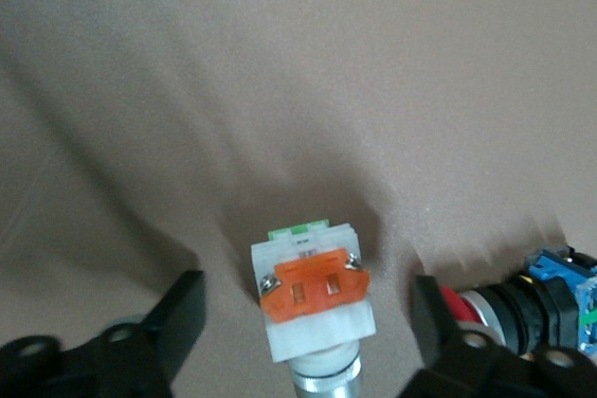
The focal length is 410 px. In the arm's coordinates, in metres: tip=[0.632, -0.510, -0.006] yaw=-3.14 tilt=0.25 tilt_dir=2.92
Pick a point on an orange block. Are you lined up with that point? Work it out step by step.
Orange block: at (312, 297)
Where the gripper would land: (309, 304)
Offset right in the picture ≈ -0.004 m
Offset up in the picture ≈ 0.019 m
Picture right, in the arm's axes = (cos(yaw), sin(yaw)) = (cos(-3.14), sin(-3.14)) = (-1.000, -0.002)
Picture up, in the arm's axes = (-sin(yaw), cos(yaw)) = (0.002, -1.000)
Move = offset right × picture right + offset up × picture up = -0.004 × (-1.000, -0.002) + 0.019 × (0.002, -1.000) = (0.004, -0.019) m
New position = tip + move = (0.632, -0.510) + (0.004, -0.019) = (0.636, -0.529) m
Length of the move = √(0.004² + (-0.019)²) = 0.019 m
Lined up (within 0.02 m)? 0.019 < 0.02, so yes
